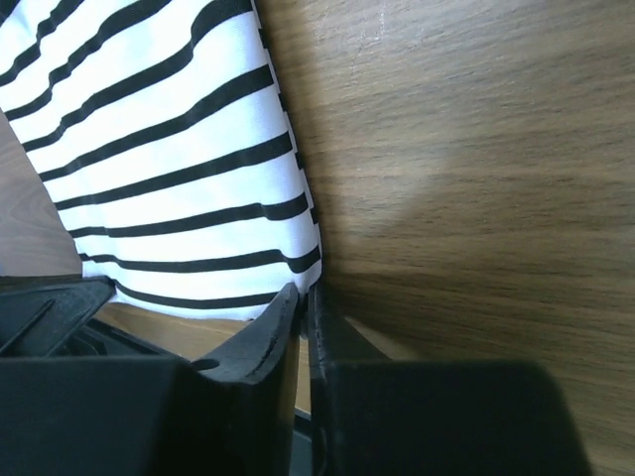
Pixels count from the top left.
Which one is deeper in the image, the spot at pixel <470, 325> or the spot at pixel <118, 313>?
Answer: the spot at pixel <118, 313>
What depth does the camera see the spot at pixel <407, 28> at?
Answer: 9.0 centimetres
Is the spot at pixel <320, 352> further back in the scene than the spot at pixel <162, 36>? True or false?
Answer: false
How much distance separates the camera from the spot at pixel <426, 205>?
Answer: 10.7 centimetres
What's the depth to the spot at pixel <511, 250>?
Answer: 9.8 centimetres
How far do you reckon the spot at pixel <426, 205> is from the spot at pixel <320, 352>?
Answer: 5.1 centimetres
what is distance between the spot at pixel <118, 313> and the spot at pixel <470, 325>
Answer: 28.8 centimetres
